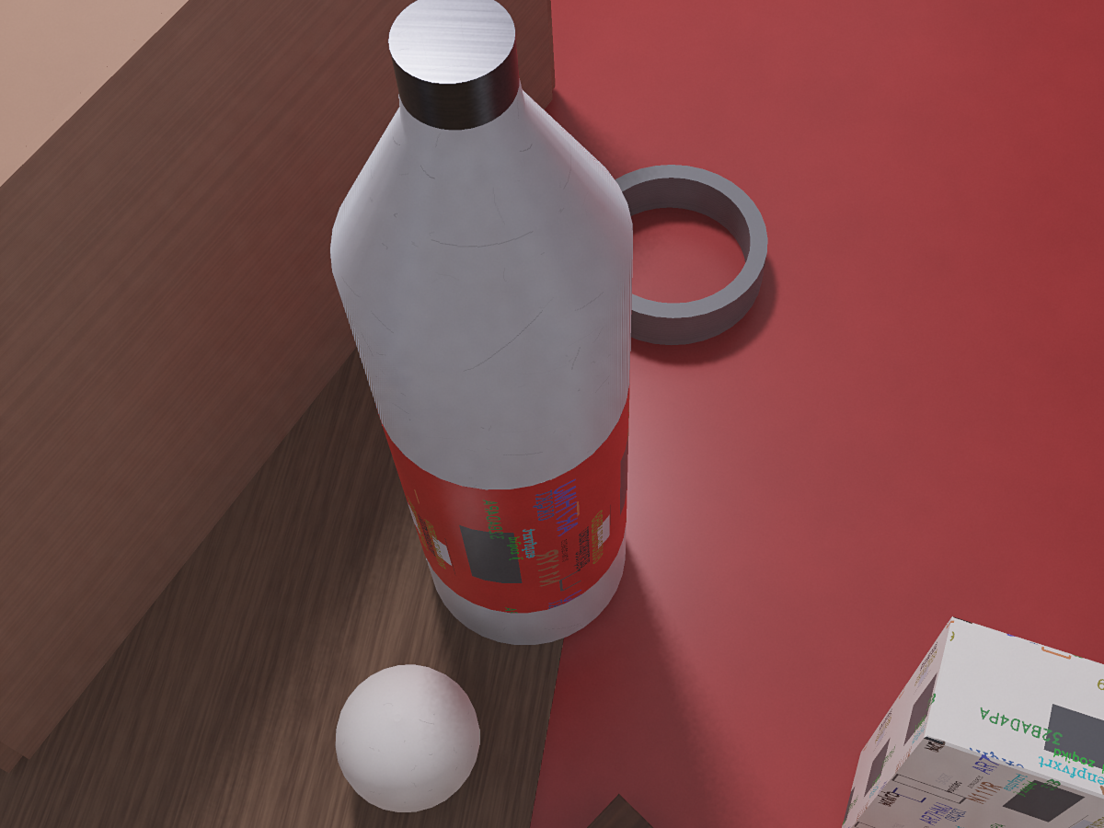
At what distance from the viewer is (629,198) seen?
0.649 meters

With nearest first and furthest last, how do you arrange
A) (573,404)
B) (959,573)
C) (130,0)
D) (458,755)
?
(573,404), (130,0), (458,755), (959,573)

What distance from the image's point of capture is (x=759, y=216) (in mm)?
629

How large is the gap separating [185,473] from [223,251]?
0.105 m

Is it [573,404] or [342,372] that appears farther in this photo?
[342,372]

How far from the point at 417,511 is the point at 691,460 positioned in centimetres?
16.9

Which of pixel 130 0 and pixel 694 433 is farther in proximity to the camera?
pixel 694 433

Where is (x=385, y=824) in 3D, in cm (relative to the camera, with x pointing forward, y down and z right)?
(51.8, 16.7, -6.8)

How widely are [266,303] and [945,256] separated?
33.8 centimetres

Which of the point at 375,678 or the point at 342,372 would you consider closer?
the point at 375,678

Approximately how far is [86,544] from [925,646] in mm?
349

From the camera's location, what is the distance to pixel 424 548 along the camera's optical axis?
516 millimetres

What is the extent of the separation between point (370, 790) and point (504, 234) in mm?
252

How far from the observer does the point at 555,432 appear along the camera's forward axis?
0.392 m

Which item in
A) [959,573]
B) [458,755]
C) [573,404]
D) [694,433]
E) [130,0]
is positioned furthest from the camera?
[694,433]

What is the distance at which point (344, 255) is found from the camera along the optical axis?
35.9cm

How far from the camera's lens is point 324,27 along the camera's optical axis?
48.5cm

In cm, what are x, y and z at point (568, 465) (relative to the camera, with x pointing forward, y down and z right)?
(41.6, 1.7, 0.5)

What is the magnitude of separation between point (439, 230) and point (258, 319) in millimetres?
231

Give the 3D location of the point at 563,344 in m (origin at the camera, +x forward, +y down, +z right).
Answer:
(0.352, -0.019, 0.003)

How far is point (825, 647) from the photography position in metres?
0.549

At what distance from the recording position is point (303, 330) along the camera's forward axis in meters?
0.576

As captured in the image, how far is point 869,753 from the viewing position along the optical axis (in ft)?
1.613
